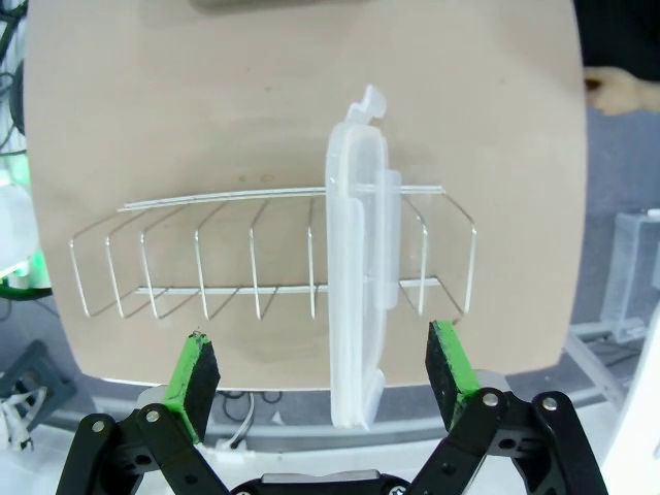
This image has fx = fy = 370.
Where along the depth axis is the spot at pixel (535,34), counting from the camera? 0.276 metres, roughly.
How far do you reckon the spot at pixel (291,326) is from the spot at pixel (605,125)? They're about 1.434 metres apart.
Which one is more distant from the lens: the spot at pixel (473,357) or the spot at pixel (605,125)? Farther: the spot at pixel (605,125)
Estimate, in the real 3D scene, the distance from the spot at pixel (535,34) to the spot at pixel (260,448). ~1.605 metres
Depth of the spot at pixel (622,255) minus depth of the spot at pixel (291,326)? Something like 0.849 metres.
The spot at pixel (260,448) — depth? It's 1.417 metres away.
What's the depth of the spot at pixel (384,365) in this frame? Close to 0.375 metres.
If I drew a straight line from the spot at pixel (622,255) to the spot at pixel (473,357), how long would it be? It's about 1.341 metres.
